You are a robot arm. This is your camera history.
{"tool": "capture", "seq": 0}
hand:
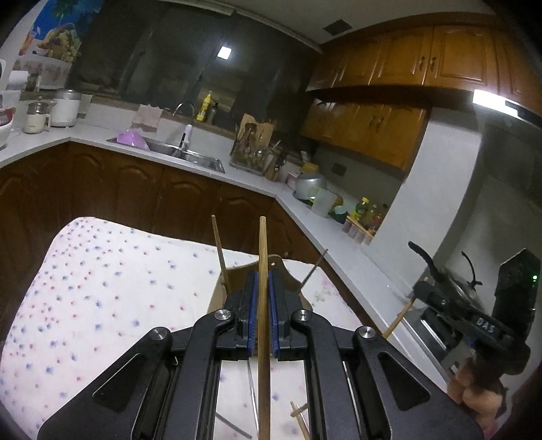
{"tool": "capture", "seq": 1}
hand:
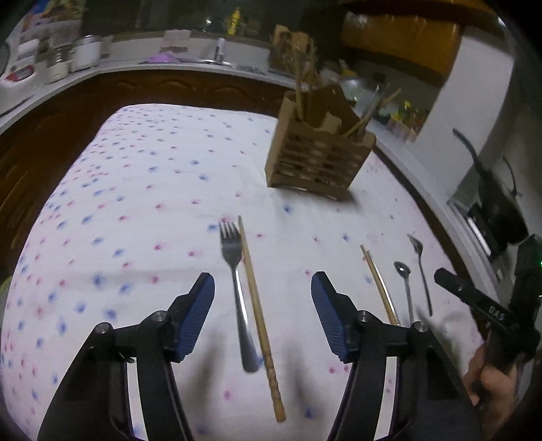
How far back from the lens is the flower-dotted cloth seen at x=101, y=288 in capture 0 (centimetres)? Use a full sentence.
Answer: The flower-dotted cloth seen at x=101, y=288 in capture 0 is at a depth of 29.5 centimetres.
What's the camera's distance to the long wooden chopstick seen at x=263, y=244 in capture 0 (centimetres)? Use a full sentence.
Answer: The z-distance from the camera to the long wooden chopstick seen at x=263, y=244 in capture 0 is 14.4 centimetres.
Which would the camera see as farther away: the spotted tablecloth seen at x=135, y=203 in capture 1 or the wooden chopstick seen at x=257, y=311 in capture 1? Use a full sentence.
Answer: Of the spotted tablecloth seen at x=135, y=203 in capture 1 and the wooden chopstick seen at x=257, y=311 in capture 1, the more distant from the viewpoint is the spotted tablecloth.
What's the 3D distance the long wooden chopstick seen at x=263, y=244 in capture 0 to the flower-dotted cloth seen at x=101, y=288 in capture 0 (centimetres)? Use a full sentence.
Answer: A straight line from the long wooden chopstick seen at x=263, y=244 in capture 0 to the flower-dotted cloth seen at x=101, y=288 in capture 0 would be 35.3 centimetres long.
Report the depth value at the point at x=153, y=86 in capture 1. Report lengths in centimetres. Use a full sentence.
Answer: Along the camera's viewing axis, the point at x=153, y=86 in capture 1 is 92.9 centimetres out.
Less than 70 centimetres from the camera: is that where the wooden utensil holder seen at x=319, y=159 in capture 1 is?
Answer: yes
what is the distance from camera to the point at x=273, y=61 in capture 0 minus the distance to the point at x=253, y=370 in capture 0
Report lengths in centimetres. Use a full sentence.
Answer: The front-to-back separation from the point at x=253, y=370 in capture 0 back to the point at x=273, y=61 in capture 0 is 122.9 centimetres.
